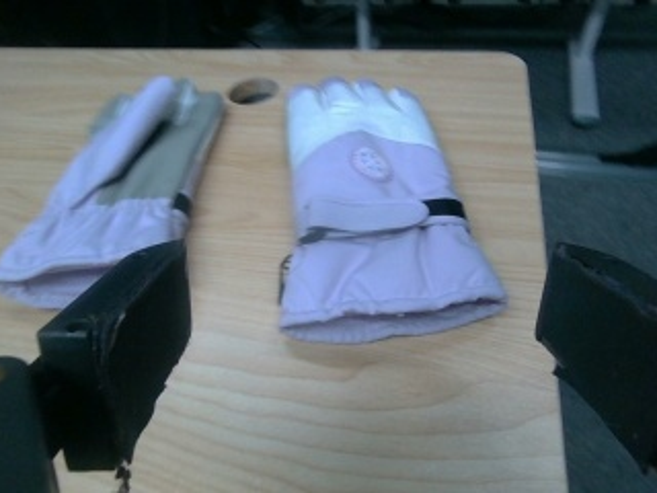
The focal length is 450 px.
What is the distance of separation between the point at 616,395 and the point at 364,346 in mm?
171

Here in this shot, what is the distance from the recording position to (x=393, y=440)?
20.7 centimetres

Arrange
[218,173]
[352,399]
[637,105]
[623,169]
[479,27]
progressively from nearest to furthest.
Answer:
[352,399], [218,173], [623,169], [637,105], [479,27]

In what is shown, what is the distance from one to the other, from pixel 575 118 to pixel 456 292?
1347mm

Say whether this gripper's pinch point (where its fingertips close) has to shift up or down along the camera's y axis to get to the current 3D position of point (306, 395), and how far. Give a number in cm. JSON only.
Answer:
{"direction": "down", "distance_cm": 6.9}

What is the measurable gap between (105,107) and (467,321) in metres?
0.360

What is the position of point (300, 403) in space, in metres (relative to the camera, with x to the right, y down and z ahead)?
(-0.014, 0.078, 0.222)

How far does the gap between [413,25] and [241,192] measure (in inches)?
70.60

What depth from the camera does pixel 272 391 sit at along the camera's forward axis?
22.8 centimetres

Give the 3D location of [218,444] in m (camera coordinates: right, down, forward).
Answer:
(-0.053, 0.095, 0.212)

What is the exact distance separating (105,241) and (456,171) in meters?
0.241

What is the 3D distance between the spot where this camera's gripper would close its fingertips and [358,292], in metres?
0.118

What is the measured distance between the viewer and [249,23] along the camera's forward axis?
1942 mm

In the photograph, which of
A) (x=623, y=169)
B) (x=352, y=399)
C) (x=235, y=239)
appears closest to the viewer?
(x=352, y=399)

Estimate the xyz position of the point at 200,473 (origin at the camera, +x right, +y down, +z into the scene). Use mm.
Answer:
(-59, 105, 204)

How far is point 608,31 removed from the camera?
1.688 meters

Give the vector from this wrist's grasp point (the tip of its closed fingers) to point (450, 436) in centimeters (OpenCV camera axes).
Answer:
(4.9, 8.1, 9.3)

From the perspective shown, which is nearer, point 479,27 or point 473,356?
point 473,356

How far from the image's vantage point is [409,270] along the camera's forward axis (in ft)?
0.763

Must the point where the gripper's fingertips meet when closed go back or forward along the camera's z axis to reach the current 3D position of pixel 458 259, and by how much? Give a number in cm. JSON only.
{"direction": "forward", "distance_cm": 12.2}

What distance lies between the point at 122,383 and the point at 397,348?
0.613ft

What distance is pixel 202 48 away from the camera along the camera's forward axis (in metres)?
1.636

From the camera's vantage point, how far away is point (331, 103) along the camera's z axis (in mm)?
333

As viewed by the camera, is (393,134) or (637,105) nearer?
(393,134)

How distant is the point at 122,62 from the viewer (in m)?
0.507

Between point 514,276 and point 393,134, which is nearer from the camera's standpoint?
point 514,276

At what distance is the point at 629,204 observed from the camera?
1116mm
